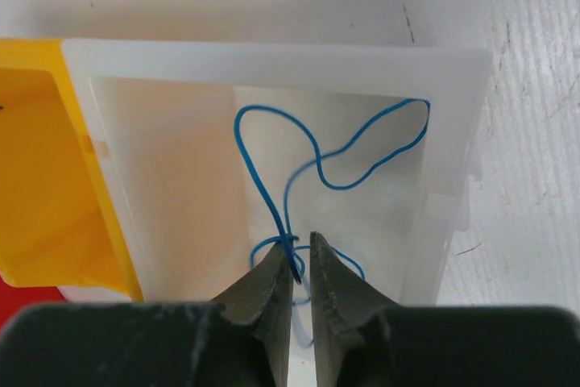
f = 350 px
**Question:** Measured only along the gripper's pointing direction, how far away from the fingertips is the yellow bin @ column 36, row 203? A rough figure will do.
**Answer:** approx. 5 centimeters

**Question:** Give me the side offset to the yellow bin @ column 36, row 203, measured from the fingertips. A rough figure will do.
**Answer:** left 17 centimeters

